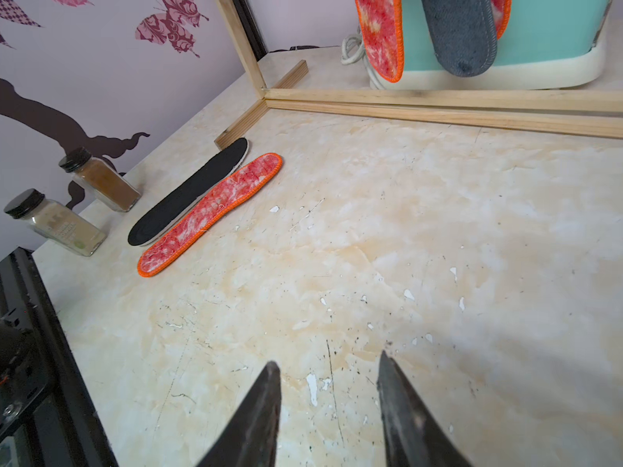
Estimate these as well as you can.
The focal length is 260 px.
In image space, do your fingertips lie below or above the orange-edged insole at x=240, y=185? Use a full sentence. The fingertips appear below the orange-edged insole at x=240, y=185 in the image.
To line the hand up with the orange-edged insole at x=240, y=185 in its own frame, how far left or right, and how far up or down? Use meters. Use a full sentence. It's 0.134 meters left and 0.038 meters down in the gripper's frame.
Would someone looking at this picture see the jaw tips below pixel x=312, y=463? No.
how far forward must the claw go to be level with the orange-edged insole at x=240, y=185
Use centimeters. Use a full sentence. The forward offset of the orange-edged insole at x=240, y=185 from the gripper's fingertips along the approach axis is 30.9 centimeters.
